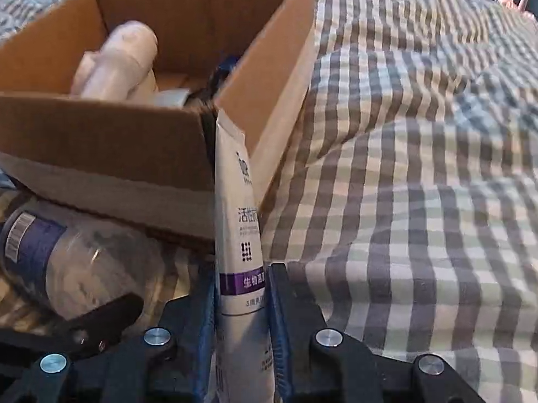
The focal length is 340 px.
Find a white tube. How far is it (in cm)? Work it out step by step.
Location: (246, 385)
Edges: (217, 274), (265, 273)
Size in the image = √((265 - 217)² + (274 - 273)²) = 48 px
Actual size ≈ 1.4 cm
Distance from the camera = focal length × actual size / size in the image = 340 × 1.4 / 48 = 9.9 cm
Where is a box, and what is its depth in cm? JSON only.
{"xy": [127, 161], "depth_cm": 14.4}
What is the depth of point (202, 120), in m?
0.11
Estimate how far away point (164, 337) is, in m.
0.07
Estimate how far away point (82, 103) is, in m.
0.12
